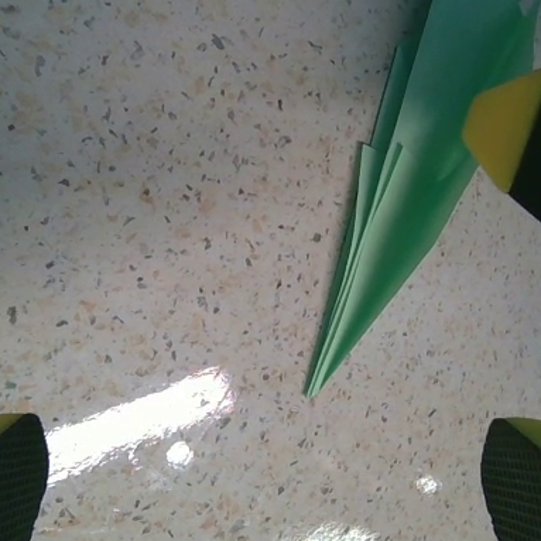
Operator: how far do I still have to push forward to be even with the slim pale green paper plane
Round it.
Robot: 0.15 m
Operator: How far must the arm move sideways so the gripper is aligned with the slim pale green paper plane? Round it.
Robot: Right: 0.06 m
